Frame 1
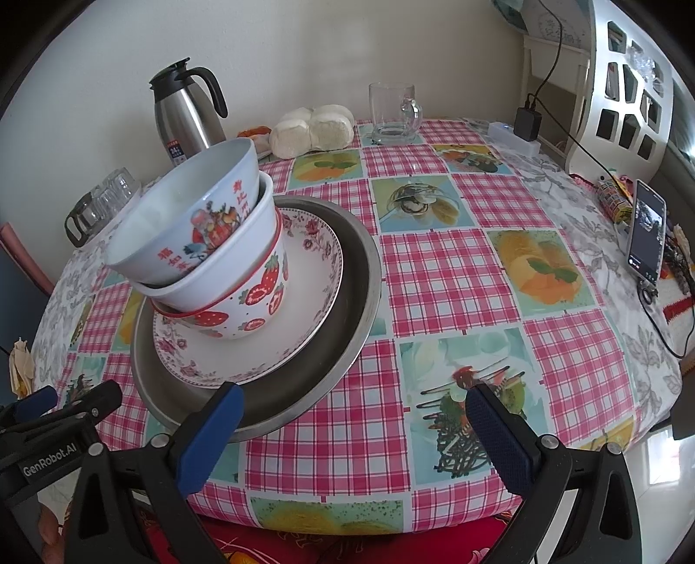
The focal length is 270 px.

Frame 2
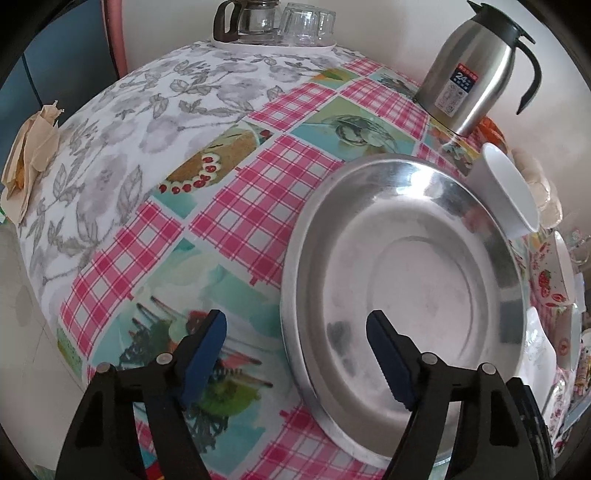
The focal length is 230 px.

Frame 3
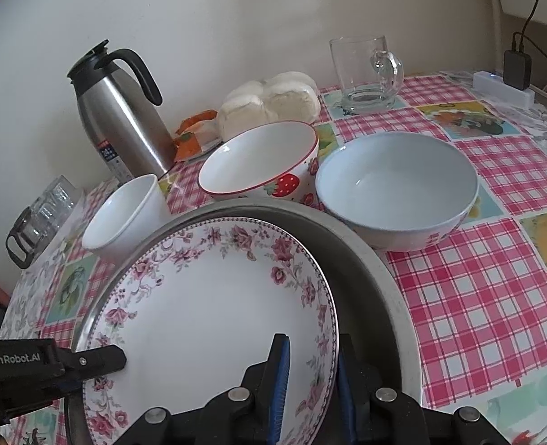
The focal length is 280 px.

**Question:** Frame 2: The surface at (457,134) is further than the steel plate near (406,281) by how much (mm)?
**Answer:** 120 millimetres.

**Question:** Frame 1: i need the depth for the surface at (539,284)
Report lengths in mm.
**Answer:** 231 millimetres.

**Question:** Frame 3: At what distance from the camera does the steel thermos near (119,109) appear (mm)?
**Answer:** 375 millimetres.

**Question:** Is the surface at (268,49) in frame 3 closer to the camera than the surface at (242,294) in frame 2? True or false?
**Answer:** False.

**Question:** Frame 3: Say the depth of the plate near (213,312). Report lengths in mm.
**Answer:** 171 millimetres.

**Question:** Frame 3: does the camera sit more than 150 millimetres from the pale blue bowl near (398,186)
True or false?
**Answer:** True.

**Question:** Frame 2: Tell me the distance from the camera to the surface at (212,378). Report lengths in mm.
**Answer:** 109 millimetres.

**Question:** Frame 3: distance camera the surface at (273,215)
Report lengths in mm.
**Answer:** 170 millimetres.

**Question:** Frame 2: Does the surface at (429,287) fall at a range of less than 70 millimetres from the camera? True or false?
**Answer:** False.

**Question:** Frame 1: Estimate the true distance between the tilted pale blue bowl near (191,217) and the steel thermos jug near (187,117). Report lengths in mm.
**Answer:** 460 millimetres.

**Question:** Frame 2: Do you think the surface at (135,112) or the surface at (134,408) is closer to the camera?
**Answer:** The surface at (134,408).

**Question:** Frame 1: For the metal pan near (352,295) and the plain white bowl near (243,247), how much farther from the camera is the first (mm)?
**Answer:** 49 millimetres.

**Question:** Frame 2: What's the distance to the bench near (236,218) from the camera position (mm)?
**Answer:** 153 millimetres.

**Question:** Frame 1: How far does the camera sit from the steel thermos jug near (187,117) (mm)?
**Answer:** 333 millimetres.

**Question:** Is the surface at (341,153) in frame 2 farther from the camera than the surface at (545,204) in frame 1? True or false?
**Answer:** False.

